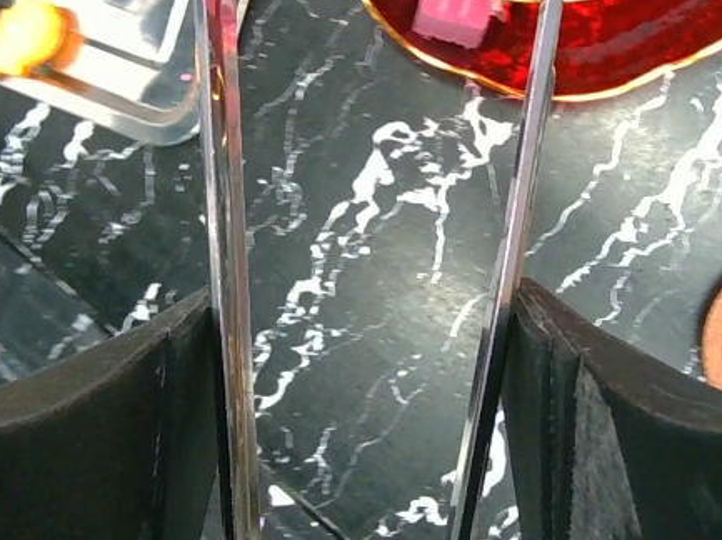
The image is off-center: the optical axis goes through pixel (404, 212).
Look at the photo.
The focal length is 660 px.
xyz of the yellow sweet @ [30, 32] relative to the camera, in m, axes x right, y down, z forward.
(-0.220, -0.106, 0.383)
